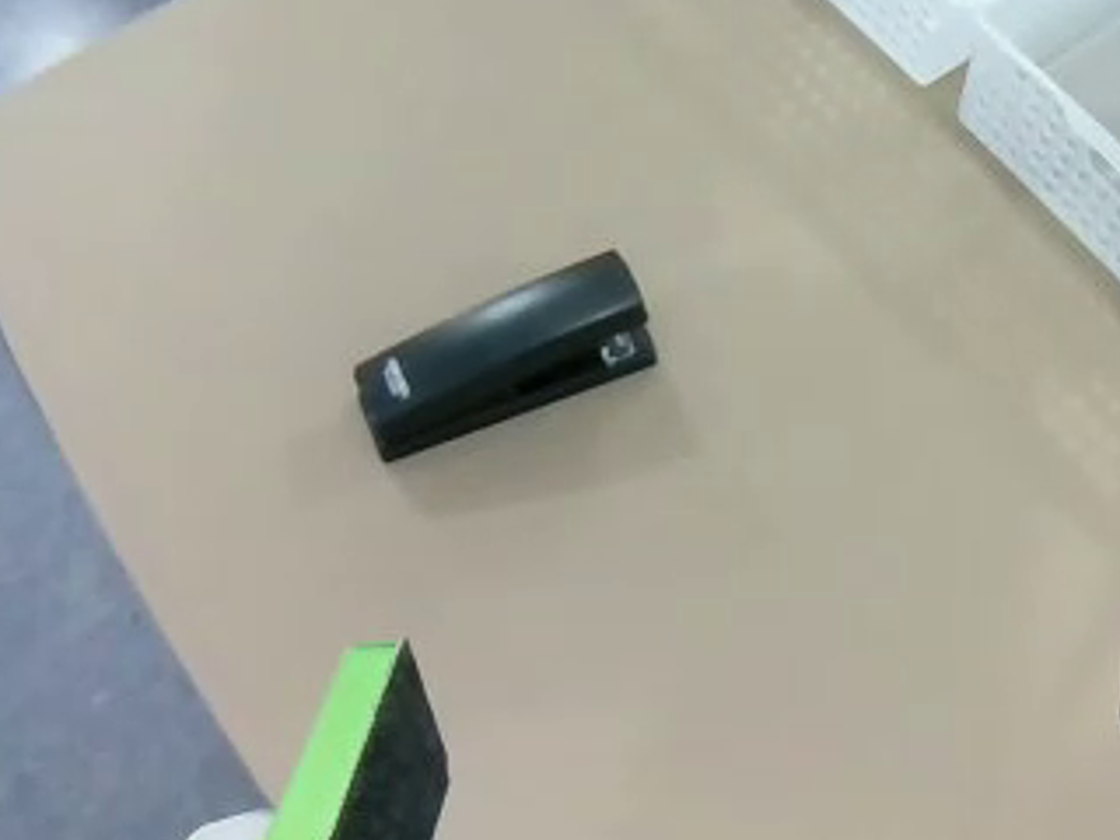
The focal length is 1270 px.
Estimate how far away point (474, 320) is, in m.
0.48
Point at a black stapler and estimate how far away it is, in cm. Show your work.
Pixel: (561, 334)
Edges: (361, 407), (640, 304)
Span in pixels = √((640 − 361)² + (407 − 304)²) = 297 px
Actual span ≈ 11.4 cm
Depth = focal length × actual span / span in pixels = 1270 × 11.4 / 297 = 48.7 cm
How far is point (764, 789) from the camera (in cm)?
44.2
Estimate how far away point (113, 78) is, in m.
0.57
